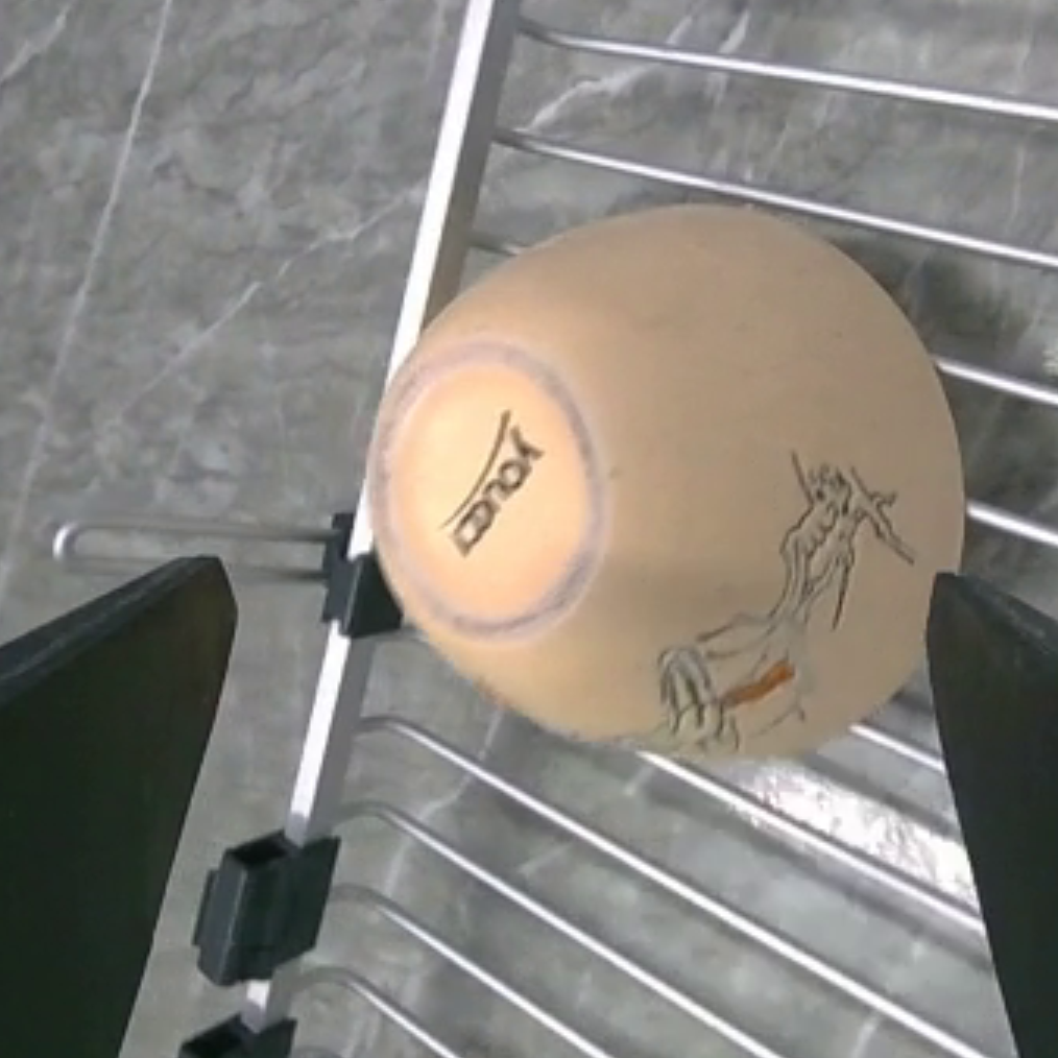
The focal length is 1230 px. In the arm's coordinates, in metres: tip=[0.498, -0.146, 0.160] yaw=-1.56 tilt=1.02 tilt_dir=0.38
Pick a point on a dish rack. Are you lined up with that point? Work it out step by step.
Dish rack: pixel (618, 971)
Spot straight below the gripper: (734, 575)
Error right in the image ≈ -0.083 m
Error up in the image ≈ -0.112 m
Image right, in the arm's axes = (cos(yaw), sin(yaw)) = (cos(-1.56), sin(-1.56)) = (0.011, -1.000)
Image up, in the arm's axes = (-sin(yaw), cos(yaw)) = (1.000, 0.011)
Move = error right · image right + error up · image up = -0.083 · (0.011, -1.000) + (-0.112) · (1.000, 0.011) = (-0.113, 0.082) m
Goal = tip + move = (0.498, -0.146) + (-0.113, 0.082) = (0.385, -0.064) m
Distance to move = √((-0.113)² + 0.082²) = 0.140 m
Lined up (within 0.02 m)? 0.140 ≥ 0.02, so no
